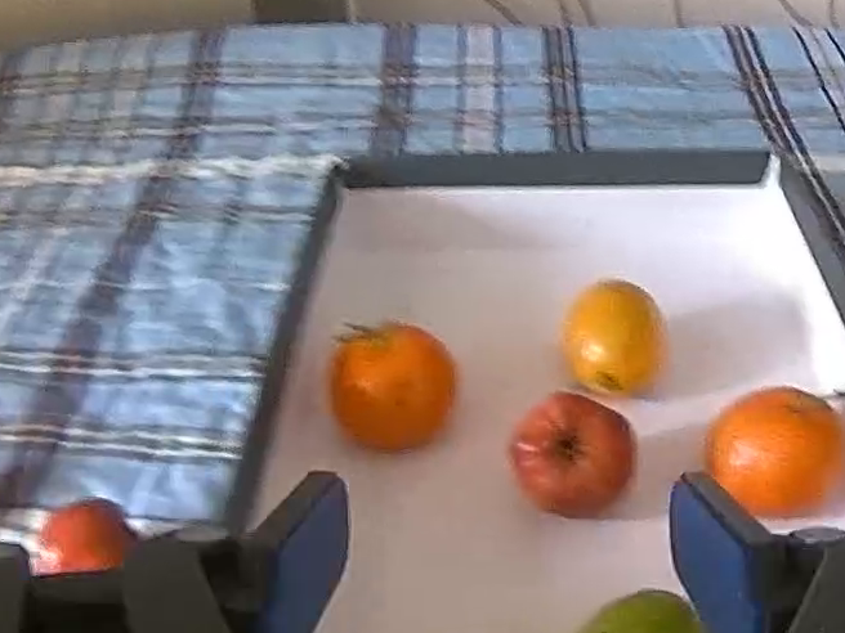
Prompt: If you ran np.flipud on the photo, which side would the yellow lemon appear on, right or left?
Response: Right

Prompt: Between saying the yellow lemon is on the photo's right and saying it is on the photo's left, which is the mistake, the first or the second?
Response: The second

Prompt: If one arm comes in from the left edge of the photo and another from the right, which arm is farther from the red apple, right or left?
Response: Left

